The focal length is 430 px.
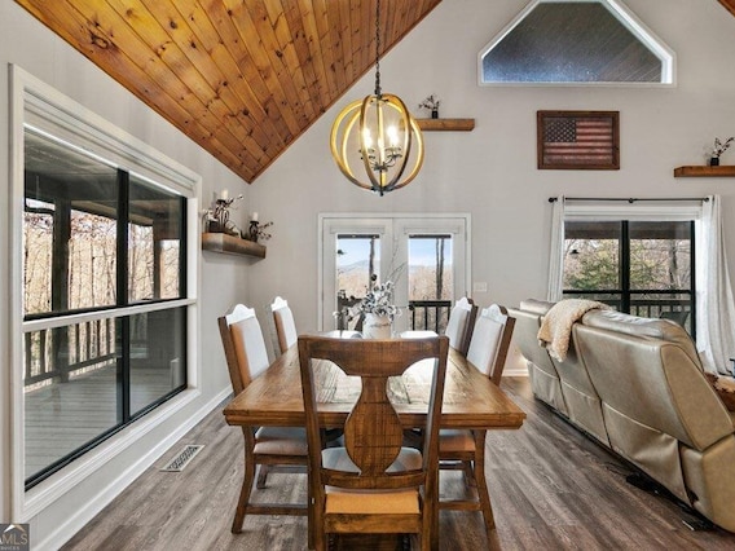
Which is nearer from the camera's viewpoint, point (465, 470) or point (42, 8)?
point (42, 8)

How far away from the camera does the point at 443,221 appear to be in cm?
515

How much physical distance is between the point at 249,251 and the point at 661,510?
12.4 ft

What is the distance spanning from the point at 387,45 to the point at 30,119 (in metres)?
4.12

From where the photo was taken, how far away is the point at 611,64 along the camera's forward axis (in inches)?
207

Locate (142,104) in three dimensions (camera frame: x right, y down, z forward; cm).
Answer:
(-142, -108, 266)

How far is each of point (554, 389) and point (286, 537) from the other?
7.97 ft

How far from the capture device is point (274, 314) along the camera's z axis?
2.73m

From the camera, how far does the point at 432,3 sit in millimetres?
4973

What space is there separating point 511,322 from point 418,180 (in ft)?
11.3

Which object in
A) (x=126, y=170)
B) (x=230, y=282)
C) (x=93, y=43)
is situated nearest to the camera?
(x=93, y=43)

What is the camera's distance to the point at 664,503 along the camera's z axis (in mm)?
2271

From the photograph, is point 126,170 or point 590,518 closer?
point 590,518

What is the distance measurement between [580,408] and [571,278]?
259 centimetres

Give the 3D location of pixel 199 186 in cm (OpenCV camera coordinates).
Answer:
(-140, -74, 354)

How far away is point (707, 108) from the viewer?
522 cm

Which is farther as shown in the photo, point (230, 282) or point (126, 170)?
point (230, 282)

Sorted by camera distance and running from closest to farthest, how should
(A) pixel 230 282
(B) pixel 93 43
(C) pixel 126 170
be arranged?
1. (B) pixel 93 43
2. (C) pixel 126 170
3. (A) pixel 230 282

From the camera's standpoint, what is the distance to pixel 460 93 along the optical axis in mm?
5138

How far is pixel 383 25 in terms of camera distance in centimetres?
439

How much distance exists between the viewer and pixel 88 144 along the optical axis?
7.18 feet

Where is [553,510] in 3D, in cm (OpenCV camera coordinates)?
(96, 121, 220)

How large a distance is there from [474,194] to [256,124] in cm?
264
